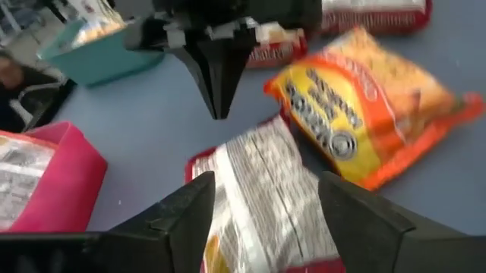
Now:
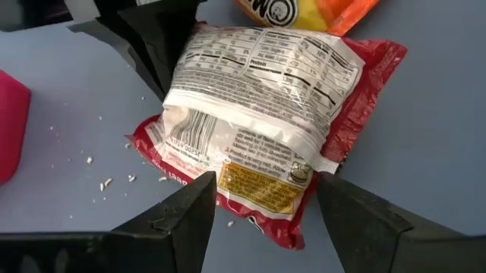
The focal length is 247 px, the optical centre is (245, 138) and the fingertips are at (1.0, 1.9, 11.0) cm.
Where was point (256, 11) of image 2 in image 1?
[319, 141]
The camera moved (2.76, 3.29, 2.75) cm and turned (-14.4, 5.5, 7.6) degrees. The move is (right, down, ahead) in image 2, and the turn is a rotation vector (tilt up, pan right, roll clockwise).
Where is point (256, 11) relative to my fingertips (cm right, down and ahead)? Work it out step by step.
Match in image 1: (319, 141)
Lens distortion: small
Without the rotation = (319, 141) rotated by (14.4, -5.5, -7.6) degrees = (291, 70)
Shift in y = 70 - 11 = 59 px
Pixels from centre = 70 - 138 = -68 px
Depth = (focal length × move down - pixels from centre × move ahead) / shift = (247 × 3.29 - (-68) × 2.75) / 59 = (812.63 - (-187)) / 59 = 999.63 / 59 = 16.9 cm
Right of the camera = (x - centre x) × depth / focal length = (256 - 245) × 16.9 / 247 = 0.8 cm
Down from the camera = (y - centre y) × depth / focal length = (11 - 138) × 16.9 / 247 = -8.7 cm
From the fingertips = (right, down, depth) - fingertips = (0.8, -8.7, 16.9) - (1.0, 1.9, 11.0) = (-0.2, -10.6, 5.9) cm
Is that point where the fingertips would close? no
